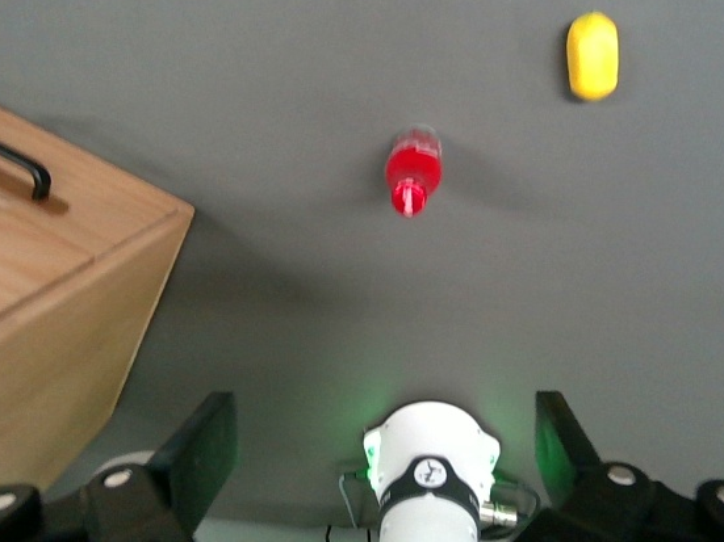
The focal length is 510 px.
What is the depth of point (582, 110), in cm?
54.1
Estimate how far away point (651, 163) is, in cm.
55.8
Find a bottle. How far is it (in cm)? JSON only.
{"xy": [413, 167], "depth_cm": 42.8}
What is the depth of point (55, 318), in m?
0.384
